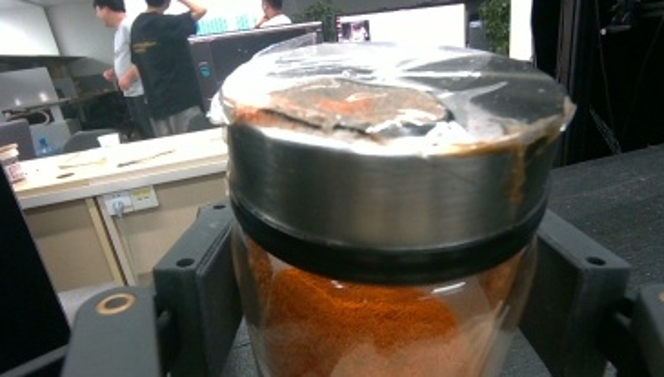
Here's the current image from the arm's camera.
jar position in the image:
x=382, y=246
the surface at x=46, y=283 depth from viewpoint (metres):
1.052
